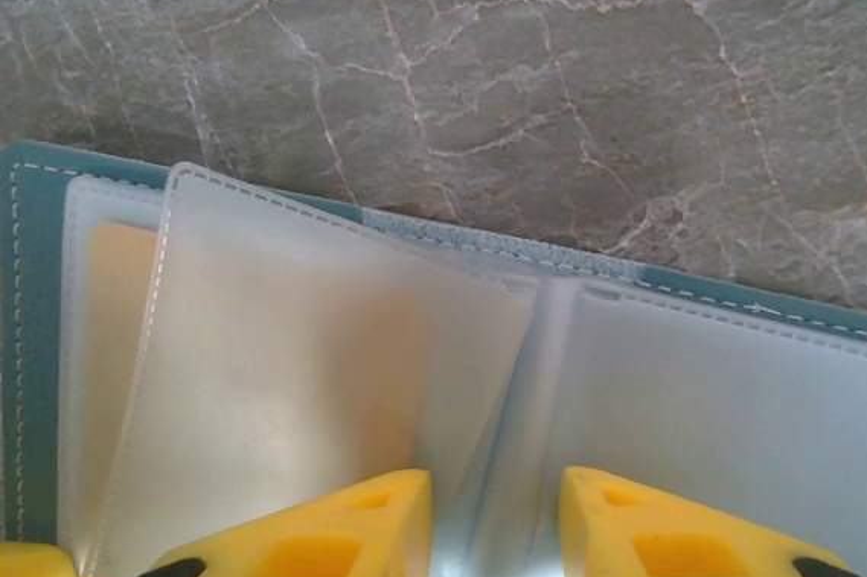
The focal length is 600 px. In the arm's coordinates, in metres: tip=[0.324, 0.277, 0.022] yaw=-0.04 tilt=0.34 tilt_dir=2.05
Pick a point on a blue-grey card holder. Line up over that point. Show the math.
Blue-grey card holder: pixel (38, 169)
Spot straight below the gripper: (496, 494)
Offset right in the image ~ -0.073 m
Offset up in the image ~ 0.050 m
Image right, in the arm's axes = (cos(yaw), sin(yaw)) = (cos(-0.04), sin(-0.04)) = (0.999, -0.040)
Image up, in the arm's axes = (-sin(yaw), cos(yaw)) = (0.040, 0.999)
Move = offset right * image right + offset up * image up = -0.073 * (0.999, -0.040) + 0.050 * (0.040, 0.999) = (-0.071, 0.053) m
Goal = tip + move = (0.324, 0.277) + (-0.071, 0.053) = (0.253, 0.330) m
Distance to move = sqrt((-0.071)**2 + 0.053**2) = 0.089 m
Lined up already (within 0.02 m)? 0.089 >= 0.02, so no
